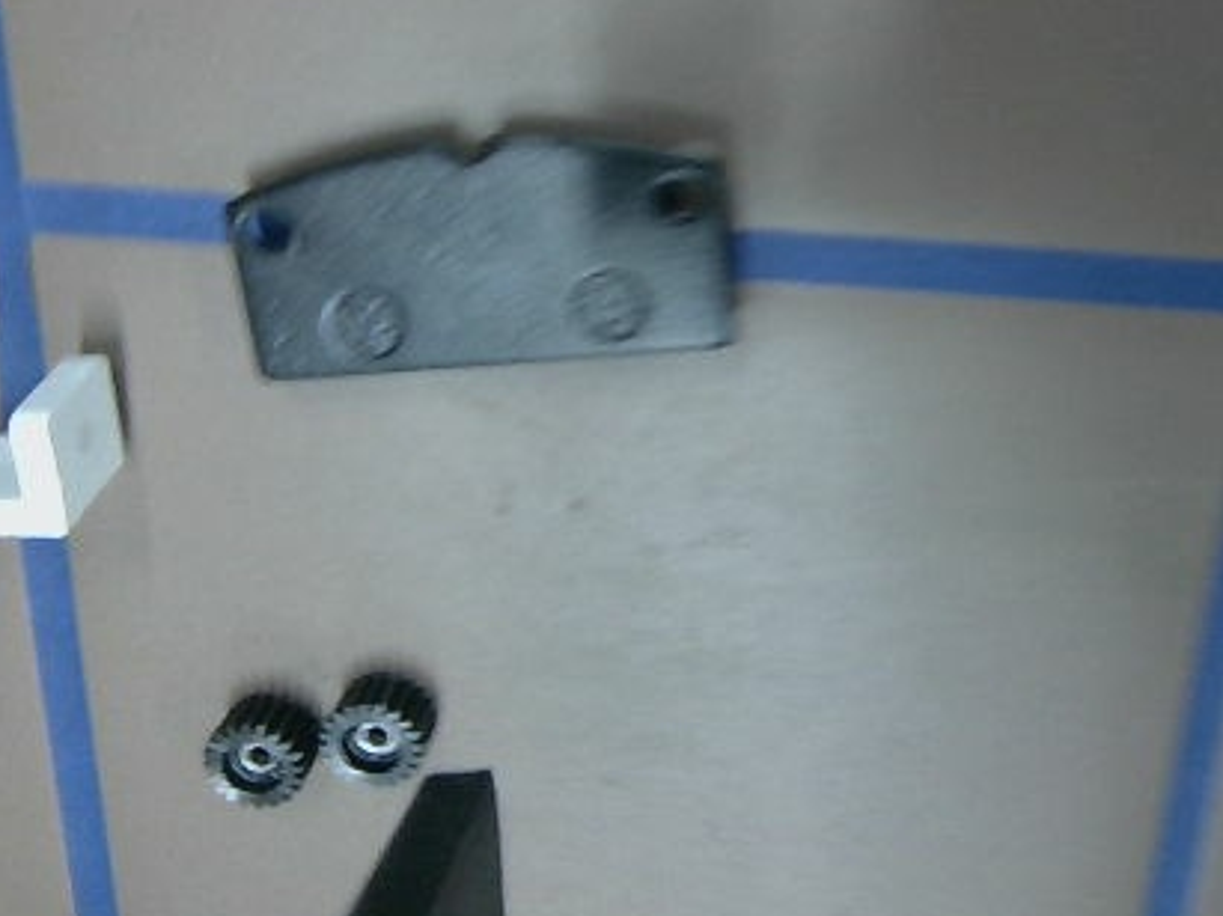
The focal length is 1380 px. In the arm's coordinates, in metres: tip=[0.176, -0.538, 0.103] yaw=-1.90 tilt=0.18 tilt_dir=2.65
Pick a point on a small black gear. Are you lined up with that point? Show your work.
Small black gear: pixel (376, 733)
Where the gripper would land: (888, 427)
Gap right in the picture ≈ -0.110 m
Gap up in the picture ≈ -0.069 m
Picture right, in the arm's axes = (cos(yaw), sin(yaw)) = (cos(-1.90), sin(-1.90)) = (-0.323, -0.946)
Picture up, in the arm's axes = (-sin(yaw), cos(yaw)) = (0.946, -0.323)
Move = gap right × picture right + gap up × picture up = -0.110 × (-0.323, -0.946) + (-0.069) × (0.946, -0.323) = (-0.030, 0.126) m
New position = tip + move = (0.176, -0.538) + (-0.030, 0.126) = (0.146, -0.412) m
Length of the move = √((-0.030)² + 0.126²) = 0.130 m
Lined up (within 0.02 m)? 0.130 ≥ 0.02, so no
